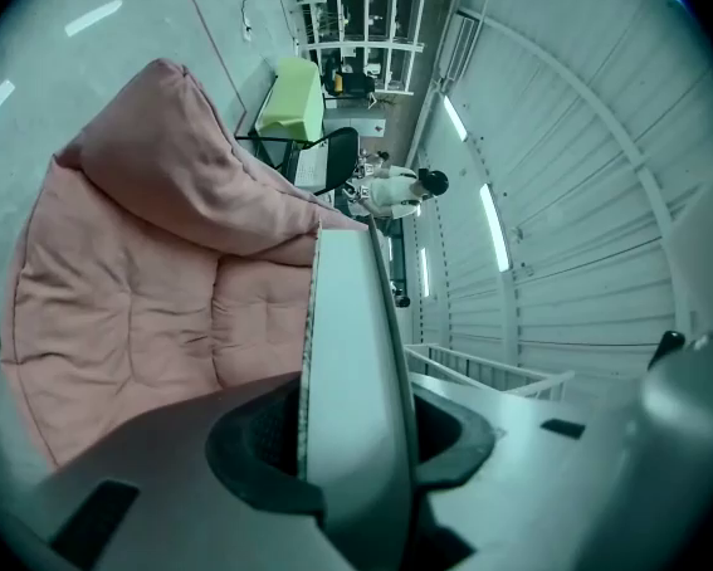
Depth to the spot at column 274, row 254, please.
462 mm.
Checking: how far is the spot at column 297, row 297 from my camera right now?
536 mm.
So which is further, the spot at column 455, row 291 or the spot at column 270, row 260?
The spot at column 455, row 291.
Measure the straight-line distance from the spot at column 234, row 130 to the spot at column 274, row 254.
1167 mm.
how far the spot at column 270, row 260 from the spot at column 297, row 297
130 mm.
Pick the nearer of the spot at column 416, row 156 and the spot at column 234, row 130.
The spot at column 234, row 130.
